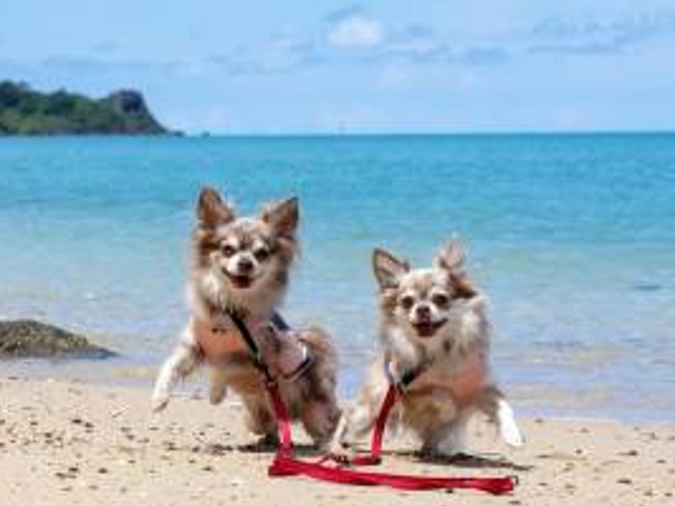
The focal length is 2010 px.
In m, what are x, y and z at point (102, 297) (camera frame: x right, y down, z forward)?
(-2.68, 0.50, 23.02)

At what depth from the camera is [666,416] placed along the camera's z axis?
14.0 meters

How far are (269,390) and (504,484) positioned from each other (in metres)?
2.00

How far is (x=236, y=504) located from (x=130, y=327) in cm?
1098

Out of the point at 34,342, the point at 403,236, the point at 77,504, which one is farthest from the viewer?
the point at 403,236

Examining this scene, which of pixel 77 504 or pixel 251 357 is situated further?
pixel 251 357

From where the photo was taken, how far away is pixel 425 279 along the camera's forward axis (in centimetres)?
1088

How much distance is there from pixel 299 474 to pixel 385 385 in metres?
1.14

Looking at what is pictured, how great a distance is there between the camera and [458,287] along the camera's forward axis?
11.0 m

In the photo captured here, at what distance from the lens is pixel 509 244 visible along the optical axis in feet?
111

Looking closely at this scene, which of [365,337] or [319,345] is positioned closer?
[319,345]

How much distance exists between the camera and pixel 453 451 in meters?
11.2

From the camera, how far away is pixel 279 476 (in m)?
9.94

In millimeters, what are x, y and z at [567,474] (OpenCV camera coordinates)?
(1216, 1169, 10632)

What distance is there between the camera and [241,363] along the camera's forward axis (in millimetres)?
11293

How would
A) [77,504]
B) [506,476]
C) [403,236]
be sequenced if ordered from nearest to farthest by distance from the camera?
1. [77,504]
2. [506,476]
3. [403,236]

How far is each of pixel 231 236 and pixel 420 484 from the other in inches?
85.0

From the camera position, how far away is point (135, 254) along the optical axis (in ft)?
99.7

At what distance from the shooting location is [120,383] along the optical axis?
1554cm

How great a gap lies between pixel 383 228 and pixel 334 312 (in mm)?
20931

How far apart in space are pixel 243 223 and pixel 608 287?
13657mm

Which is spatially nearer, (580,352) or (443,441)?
(443,441)

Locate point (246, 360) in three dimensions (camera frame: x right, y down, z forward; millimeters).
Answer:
(-509, 601, 11284)
